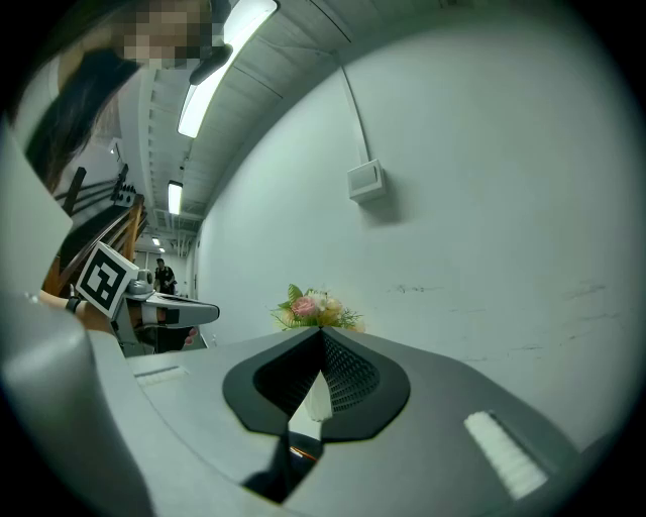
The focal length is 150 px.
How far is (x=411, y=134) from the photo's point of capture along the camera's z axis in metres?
0.296

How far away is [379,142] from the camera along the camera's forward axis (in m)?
0.356

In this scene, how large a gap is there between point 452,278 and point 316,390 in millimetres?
354

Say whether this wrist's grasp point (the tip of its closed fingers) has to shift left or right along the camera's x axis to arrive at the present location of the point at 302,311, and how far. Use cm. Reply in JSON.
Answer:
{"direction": "left", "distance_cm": 3.0}

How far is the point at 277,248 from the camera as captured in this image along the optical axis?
2.024 feet

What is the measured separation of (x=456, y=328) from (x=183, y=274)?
17.461 feet

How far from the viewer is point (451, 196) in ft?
0.798

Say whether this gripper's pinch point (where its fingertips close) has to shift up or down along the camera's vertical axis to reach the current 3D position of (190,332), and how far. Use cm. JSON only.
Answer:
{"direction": "down", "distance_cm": 6.4}

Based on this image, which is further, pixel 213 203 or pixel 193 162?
pixel 213 203

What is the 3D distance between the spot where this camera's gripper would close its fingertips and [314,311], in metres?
0.173

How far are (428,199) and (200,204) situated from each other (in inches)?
144.21

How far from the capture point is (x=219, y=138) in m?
1.236

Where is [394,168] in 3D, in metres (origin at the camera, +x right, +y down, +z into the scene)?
(0.174, -0.211, 0.328)

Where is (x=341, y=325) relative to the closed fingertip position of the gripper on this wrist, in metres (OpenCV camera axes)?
(0.044, 0.093, 0.185)

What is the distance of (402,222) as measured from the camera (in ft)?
1.021

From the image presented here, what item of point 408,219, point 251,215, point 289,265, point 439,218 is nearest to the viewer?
point 439,218

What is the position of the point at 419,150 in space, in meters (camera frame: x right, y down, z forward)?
(0.227, -0.244, 0.285)

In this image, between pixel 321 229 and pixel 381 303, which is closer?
pixel 381 303

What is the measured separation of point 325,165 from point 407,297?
0.473 metres

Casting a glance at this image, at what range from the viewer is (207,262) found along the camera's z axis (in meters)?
1.730

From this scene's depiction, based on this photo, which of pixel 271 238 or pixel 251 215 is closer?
pixel 271 238

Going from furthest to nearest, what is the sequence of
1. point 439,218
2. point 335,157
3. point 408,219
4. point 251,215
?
point 251,215, point 335,157, point 408,219, point 439,218

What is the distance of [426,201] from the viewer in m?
0.277

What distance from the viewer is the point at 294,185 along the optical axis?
590mm

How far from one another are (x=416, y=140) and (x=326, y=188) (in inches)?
11.44

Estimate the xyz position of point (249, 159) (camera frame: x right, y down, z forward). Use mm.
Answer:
(-611, -786, 1072)

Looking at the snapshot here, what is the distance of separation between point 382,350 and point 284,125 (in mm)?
1117
